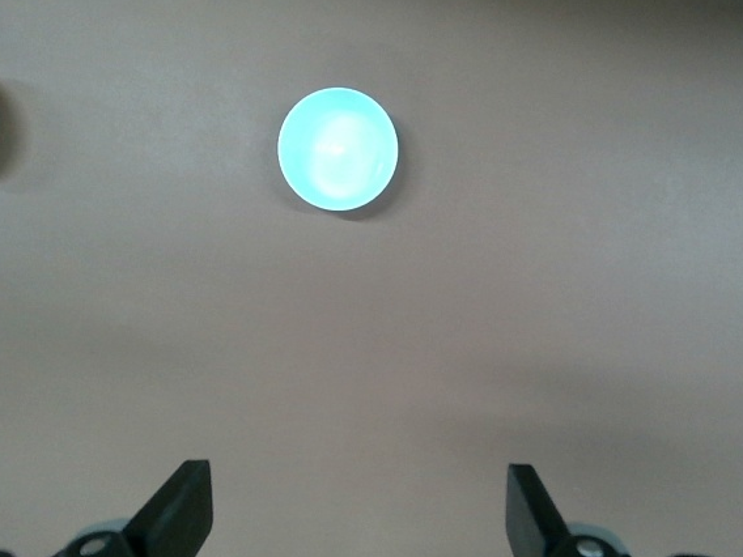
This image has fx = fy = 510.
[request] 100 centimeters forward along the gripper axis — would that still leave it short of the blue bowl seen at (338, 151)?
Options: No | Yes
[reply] No
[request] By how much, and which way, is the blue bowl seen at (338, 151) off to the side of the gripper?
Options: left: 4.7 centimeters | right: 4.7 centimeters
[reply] left: 4.7 centimeters
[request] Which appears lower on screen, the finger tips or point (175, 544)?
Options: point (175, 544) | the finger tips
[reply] point (175, 544)
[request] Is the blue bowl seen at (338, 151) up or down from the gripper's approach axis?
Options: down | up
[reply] up
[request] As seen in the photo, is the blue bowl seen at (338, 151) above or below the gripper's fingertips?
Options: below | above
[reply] above
